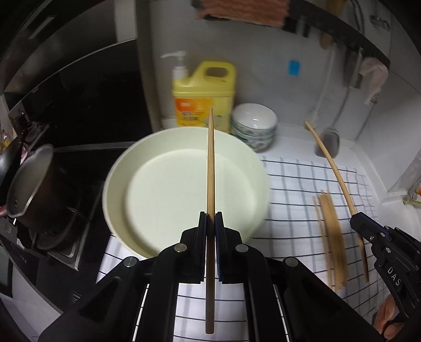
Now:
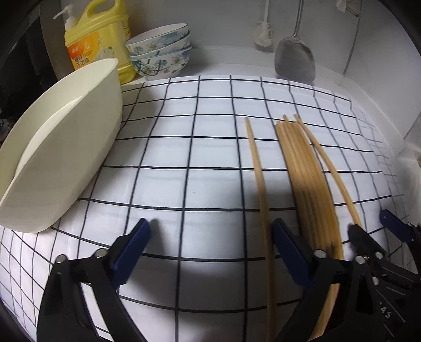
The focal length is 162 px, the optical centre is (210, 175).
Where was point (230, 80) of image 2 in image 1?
[297, 164]
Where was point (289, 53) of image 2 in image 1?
[328, 141]
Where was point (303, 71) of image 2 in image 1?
[331, 149]
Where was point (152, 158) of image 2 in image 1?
[274, 215]
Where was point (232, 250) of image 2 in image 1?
[309, 252]
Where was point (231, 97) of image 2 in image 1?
[299, 177]
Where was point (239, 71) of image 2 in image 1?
[294, 147]
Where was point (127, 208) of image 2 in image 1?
[270, 240]
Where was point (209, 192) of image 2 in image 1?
[299, 231]
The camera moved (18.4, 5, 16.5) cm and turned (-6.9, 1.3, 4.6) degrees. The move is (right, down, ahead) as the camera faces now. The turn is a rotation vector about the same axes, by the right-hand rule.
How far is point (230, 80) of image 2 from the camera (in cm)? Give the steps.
In image 1: (297, 164)
Lens distortion: too large to triangulate
Depth ~ 21.1 cm
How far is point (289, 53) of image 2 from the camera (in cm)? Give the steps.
In image 1: (328, 141)
Lens distortion: too large to triangulate
Depth ~ 20.7 cm
